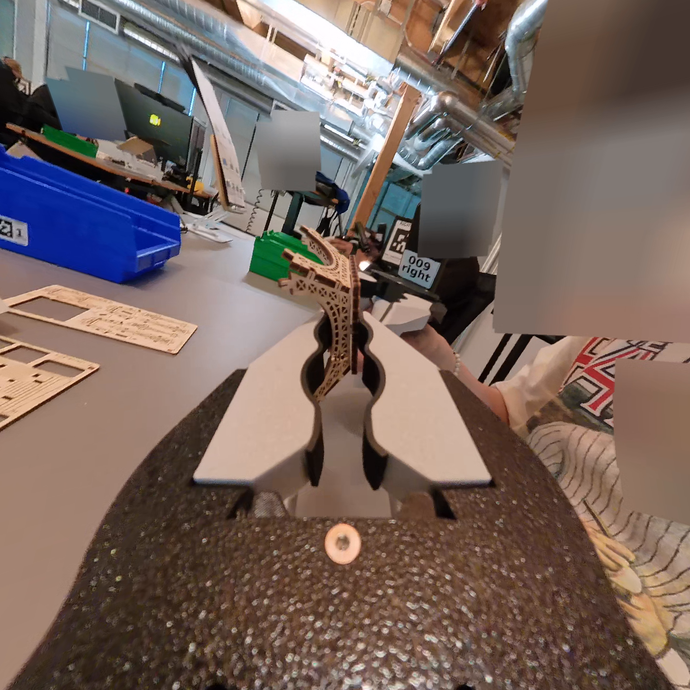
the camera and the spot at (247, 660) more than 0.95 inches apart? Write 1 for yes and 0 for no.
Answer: 1
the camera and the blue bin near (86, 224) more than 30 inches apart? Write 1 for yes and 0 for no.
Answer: 0
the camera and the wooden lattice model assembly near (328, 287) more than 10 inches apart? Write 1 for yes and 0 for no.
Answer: 0
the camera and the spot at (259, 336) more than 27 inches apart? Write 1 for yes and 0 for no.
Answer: 0
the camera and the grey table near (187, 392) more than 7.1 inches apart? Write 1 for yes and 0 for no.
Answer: 1
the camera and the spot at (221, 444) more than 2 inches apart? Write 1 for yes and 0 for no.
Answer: 1
